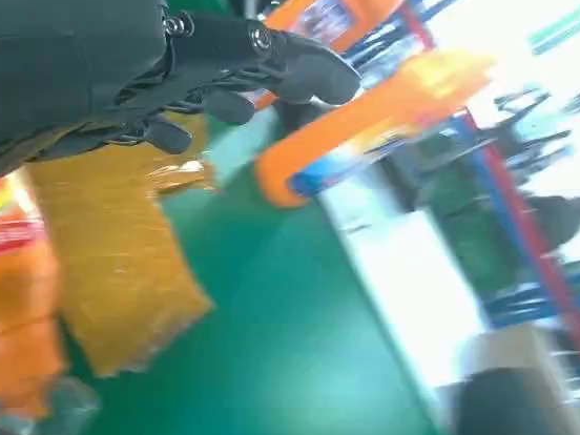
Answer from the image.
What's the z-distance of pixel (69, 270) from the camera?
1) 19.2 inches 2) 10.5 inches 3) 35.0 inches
2
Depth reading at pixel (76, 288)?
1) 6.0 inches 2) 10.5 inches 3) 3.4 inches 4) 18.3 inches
2
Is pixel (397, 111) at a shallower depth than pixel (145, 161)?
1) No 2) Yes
1
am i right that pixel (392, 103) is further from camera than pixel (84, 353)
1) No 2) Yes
2
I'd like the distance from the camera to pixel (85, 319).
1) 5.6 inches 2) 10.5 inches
2
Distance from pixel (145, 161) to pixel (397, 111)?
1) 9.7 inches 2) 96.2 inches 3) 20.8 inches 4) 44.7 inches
1
